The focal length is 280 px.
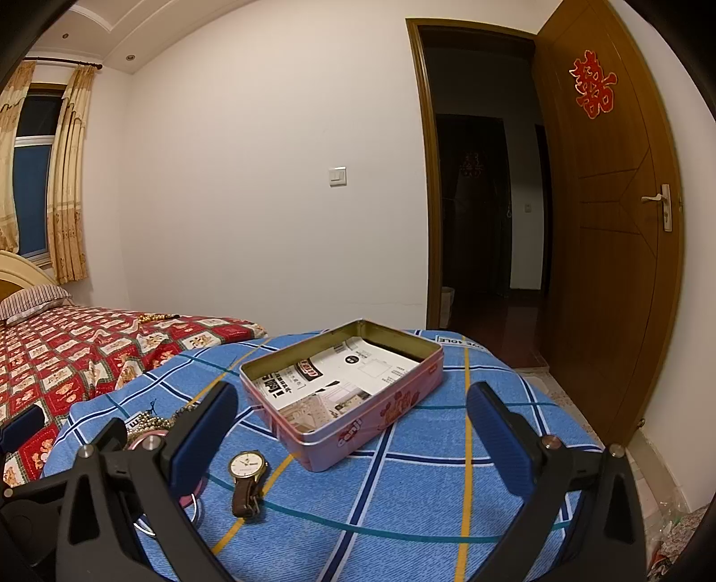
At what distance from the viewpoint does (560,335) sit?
4.092 feet

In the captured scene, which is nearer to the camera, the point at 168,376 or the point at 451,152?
the point at 168,376

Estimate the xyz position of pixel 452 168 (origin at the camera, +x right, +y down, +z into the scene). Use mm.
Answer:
(1115, -1485, 2552)

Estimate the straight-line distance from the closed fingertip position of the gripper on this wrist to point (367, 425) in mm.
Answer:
131

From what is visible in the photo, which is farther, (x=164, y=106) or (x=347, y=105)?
(x=164, y=106)

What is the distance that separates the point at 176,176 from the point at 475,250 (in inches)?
114.44

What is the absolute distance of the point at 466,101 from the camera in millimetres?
2264

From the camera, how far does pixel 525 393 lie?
26.4 centimetres

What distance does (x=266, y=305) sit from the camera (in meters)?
1.598

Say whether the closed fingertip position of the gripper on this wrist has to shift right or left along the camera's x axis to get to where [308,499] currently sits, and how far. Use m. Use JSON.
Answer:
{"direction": "left", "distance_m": 0.034}

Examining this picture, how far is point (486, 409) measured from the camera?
8.5cm

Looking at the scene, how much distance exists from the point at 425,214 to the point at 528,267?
7.359 feet

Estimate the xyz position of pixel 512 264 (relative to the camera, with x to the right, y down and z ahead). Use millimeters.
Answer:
(1880, -480, 2748)

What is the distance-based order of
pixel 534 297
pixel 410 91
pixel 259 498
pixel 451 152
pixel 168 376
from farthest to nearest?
pixel 534 297, pixel 451 152, pixel 410 91, pixel 168 376, pixel 259 498

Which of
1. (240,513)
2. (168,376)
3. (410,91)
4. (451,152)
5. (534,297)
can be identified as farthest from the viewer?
(534,297)

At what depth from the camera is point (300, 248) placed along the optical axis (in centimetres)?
145.7

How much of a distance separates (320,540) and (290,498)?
0.154 ft

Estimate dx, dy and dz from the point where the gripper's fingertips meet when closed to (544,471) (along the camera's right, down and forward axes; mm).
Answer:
(51, 8, -80)

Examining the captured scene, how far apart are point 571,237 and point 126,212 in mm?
3132

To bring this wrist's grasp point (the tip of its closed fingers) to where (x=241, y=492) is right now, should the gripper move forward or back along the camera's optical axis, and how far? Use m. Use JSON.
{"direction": "forward", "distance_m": 0.039}

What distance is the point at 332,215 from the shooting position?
1.372 meters

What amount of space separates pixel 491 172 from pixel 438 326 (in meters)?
2.172

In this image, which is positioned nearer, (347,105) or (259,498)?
(259,498)

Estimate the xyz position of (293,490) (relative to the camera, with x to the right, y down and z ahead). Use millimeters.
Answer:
(-46, 152, 186)

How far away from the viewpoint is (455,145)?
2.467 meters

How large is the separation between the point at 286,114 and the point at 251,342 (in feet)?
4.560

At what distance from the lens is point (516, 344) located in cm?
178.1
